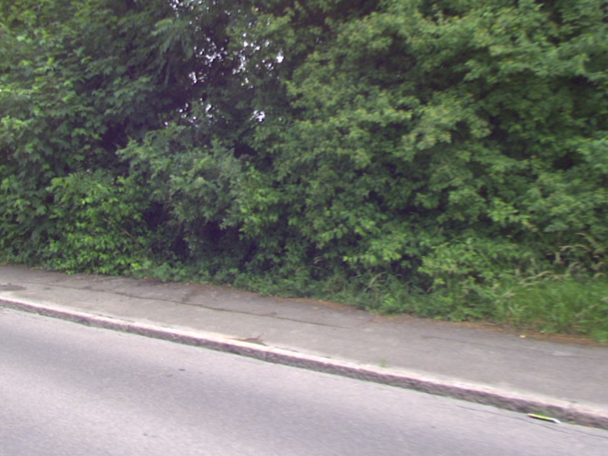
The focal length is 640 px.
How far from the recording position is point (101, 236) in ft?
31.0

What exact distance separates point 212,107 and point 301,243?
8.62 feet

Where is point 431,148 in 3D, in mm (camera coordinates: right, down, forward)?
(1372, -856, 7365)

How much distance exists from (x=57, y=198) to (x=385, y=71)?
5.64m

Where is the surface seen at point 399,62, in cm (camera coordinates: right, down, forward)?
(110, -190, 775)

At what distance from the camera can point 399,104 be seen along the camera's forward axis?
7.07 metres

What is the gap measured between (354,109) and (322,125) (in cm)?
44

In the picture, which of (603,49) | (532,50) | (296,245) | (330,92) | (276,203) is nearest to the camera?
(603,49)

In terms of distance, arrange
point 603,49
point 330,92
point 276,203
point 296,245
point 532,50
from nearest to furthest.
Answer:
point 603,49
point 532,50
point 330,92
point 276,203
point 296,245

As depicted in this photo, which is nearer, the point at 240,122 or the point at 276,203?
the point at 276,203

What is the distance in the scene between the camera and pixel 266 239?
8459 millimetres

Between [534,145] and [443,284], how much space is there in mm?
1729

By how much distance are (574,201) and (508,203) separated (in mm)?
656

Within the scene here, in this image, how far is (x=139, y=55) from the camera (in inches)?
386

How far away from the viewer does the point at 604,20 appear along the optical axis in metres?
6.91

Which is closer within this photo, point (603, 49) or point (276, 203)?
point (603, 49)

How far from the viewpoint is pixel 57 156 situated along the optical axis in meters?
10.7

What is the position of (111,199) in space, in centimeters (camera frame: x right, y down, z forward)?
(-296, -41, 949)

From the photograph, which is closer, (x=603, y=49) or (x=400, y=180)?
(x=603, y=49)

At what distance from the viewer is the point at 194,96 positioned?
9.77m

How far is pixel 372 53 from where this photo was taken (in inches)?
297

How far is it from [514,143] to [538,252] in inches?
46.6

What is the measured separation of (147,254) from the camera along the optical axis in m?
9.65
